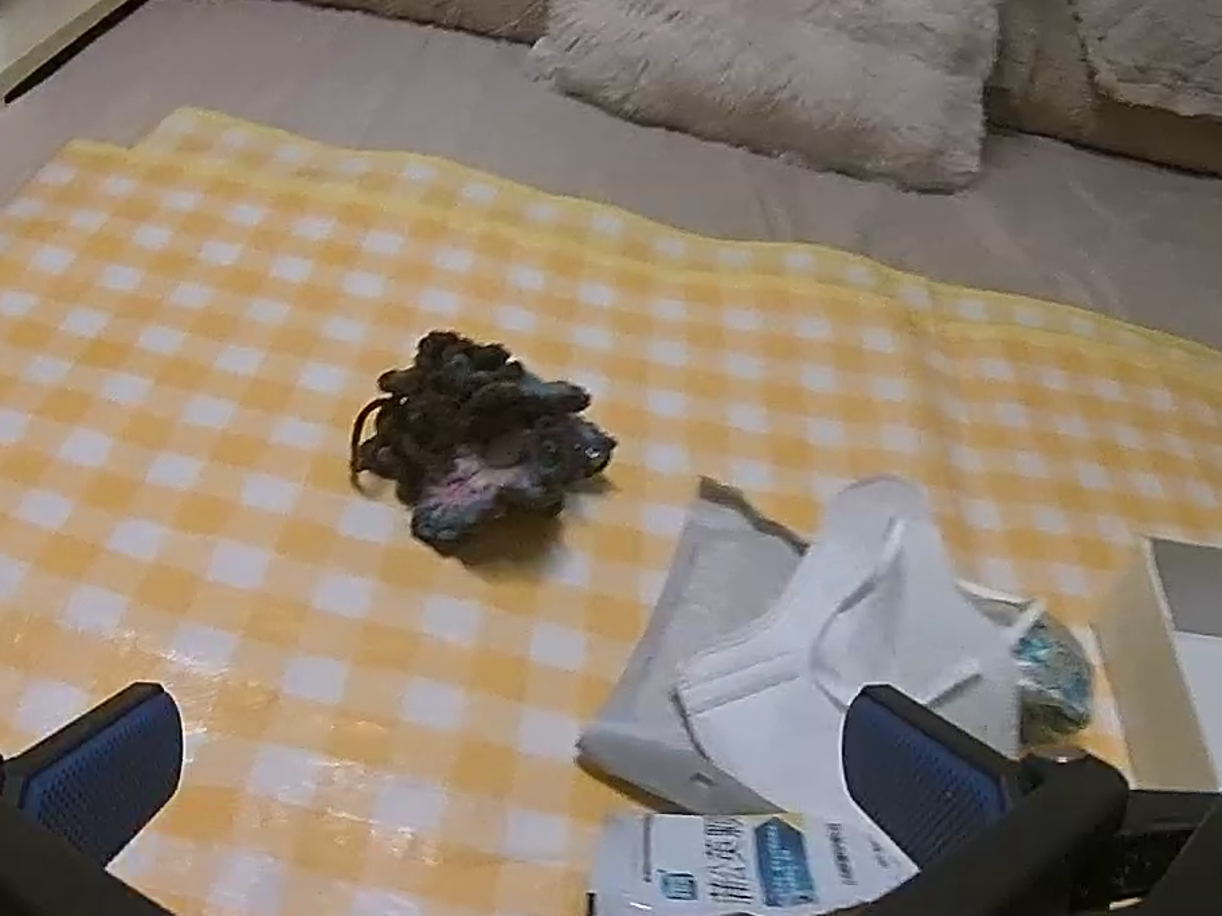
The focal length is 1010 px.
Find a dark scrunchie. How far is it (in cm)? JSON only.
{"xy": [482, 441], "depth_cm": 37.0}
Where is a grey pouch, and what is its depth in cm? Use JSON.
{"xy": [690, 609], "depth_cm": 35.0}
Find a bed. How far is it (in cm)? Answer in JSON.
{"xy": [382, 85], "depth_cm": 69.1}
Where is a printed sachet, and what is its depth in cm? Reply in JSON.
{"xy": [731, 871], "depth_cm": 25.6}
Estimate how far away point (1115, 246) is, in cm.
67.6
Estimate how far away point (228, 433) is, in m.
0.396
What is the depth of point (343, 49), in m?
0.730
